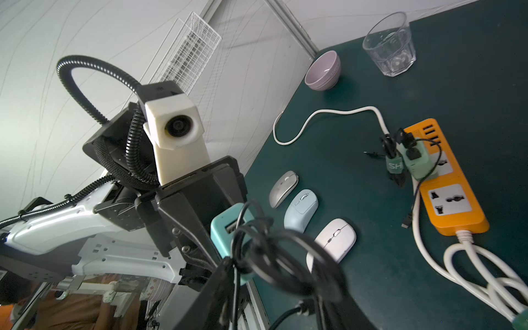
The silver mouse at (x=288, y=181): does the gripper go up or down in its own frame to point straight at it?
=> In gripper coordinates, the vertical direction toward the silver mouse at (x=288, y=181) is down.
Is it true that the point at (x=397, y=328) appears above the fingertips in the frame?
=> No.
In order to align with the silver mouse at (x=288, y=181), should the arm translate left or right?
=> My answer: right.
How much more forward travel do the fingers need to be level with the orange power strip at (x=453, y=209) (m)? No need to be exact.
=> Close to 0.12 m.
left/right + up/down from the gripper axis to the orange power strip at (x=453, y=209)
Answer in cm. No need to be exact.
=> Move the gripper 22 cm right and 6 cm down.
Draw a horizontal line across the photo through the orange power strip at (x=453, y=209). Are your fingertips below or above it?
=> In the photo, the fingertips are below the orange power strip at (x=453, y=209).
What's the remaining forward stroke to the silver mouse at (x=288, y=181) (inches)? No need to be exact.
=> 14 in or so.
